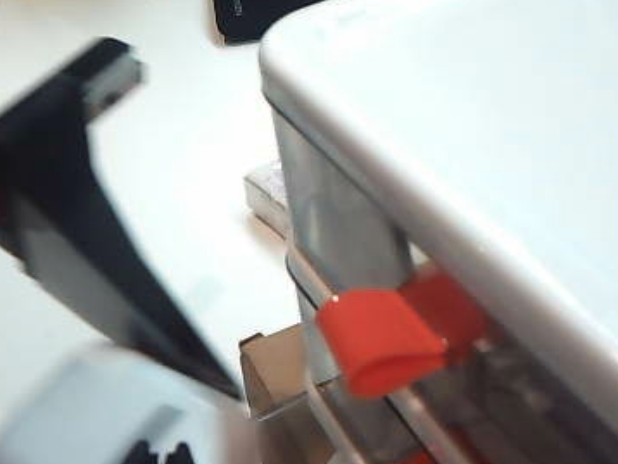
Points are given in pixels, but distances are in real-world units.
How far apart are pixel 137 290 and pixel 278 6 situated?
619 millimetres

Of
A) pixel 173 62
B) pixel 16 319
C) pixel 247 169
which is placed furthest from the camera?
pixel 173 62

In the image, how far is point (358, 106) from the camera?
0.432ft

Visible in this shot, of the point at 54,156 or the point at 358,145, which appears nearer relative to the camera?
the point at 358,145

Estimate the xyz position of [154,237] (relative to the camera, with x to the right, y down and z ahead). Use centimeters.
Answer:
(-10.2, 0.4, 51.5)

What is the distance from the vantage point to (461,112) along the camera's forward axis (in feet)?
0.420

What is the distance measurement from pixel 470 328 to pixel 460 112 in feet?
0.112

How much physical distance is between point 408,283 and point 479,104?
0.104 feet

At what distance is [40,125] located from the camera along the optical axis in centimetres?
18.6

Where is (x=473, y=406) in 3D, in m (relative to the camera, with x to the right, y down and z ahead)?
(0.027, 0.028, 0.134)

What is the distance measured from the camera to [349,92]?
13.5cm

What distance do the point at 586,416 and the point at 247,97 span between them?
56.6 cm

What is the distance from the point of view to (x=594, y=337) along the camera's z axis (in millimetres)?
91

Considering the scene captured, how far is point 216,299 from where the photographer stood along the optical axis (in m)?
0.465

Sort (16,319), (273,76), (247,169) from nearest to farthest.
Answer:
(273,76), (16,319), (247,169)

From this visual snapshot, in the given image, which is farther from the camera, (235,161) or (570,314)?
(235,161)

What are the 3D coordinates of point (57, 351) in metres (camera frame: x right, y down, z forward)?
(-0.142, 0.068, 0.441)

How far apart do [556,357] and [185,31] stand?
720 mm

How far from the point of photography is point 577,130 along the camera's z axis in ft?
0.401

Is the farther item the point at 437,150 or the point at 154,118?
the point at 154,118

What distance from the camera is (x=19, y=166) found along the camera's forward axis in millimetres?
178

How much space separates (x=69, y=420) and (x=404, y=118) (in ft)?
0.306

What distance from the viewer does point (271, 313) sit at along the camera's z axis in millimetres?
452
